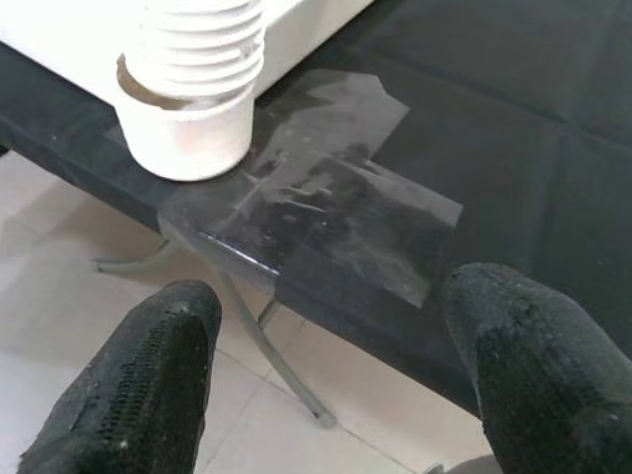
**Question:** Depth of point (45, 71) from the viewer?
**Answer:** About 28.7cm from the camera.

**Question:** How far are point (343, 64) and point (222, 216) from each other?
**Answer:** roughly 13.6cm

**Question:** Relative to the camera, is point (343, 64) nearer than point (178, 429)?
**Answer:** no

**Question:** distance camera point (564, 303)
**Answer:** It's roughly 7.7cm from the lens.

**Question:** Based on this photo, what's the distance between point (247, 435) and point (45, 71)?
**Answer:** 70.3cm

**Question:** What distance separates point (217, 265) from point (564, 303)?
**Answer:** My estimate is 18.5cm.

**Question:** Point (217, 265) vs point (247, 435): is the first one farther from the camera?
**Answer:** no

